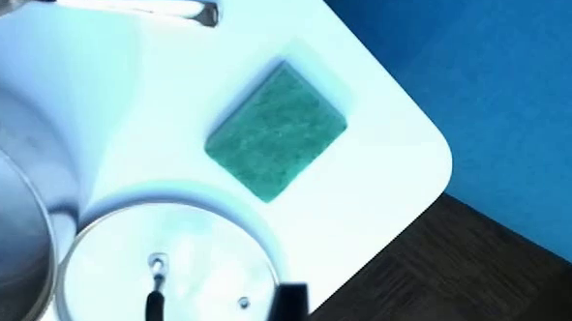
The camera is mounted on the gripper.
Q1. If the sponge near (284, 124) drifted to the left in the image, would it gain clearance from the lid near (163, 248)?
A1. no

Q2. Going left to right through the image, is the lid near (163, 248) the first of the lid near (163, 248) and the sponge near (284, 124) you would count?
A2. yes

